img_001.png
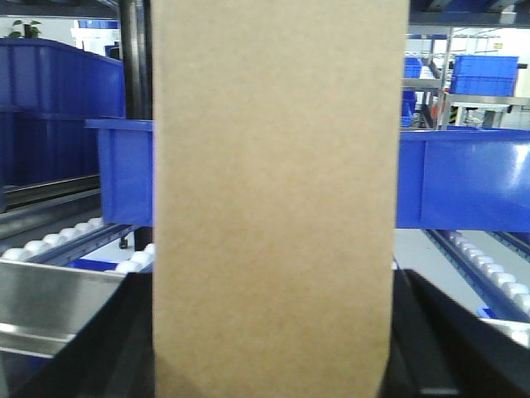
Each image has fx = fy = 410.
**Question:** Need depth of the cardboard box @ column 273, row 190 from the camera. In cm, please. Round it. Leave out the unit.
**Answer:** 8

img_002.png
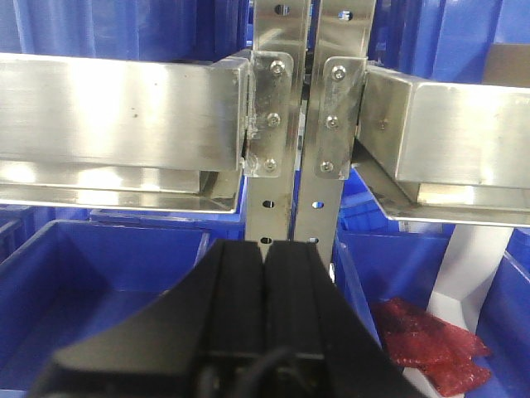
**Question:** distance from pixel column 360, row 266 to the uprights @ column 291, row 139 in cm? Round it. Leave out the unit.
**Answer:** 66

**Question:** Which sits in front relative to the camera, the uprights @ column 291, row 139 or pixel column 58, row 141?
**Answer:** pixel column 58, row 141

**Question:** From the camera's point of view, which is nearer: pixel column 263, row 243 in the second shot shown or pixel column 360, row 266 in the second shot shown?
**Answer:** pixel column 263, row 243 in the second shot shown

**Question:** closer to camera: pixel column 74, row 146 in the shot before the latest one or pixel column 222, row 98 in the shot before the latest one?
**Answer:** pixel column 222, row 98 in the shot before the latest one

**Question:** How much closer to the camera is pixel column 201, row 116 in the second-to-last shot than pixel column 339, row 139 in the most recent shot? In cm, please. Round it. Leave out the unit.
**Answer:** 33

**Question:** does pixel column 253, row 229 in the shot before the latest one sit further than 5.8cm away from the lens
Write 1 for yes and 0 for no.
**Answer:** 1

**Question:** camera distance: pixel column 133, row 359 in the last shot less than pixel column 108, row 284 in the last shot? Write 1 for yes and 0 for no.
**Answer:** 1

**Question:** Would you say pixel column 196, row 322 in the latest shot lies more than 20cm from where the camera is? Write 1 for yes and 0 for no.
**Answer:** 0

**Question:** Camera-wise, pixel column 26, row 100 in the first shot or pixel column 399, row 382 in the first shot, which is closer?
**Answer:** pixel column 399, row 382 in the first shot

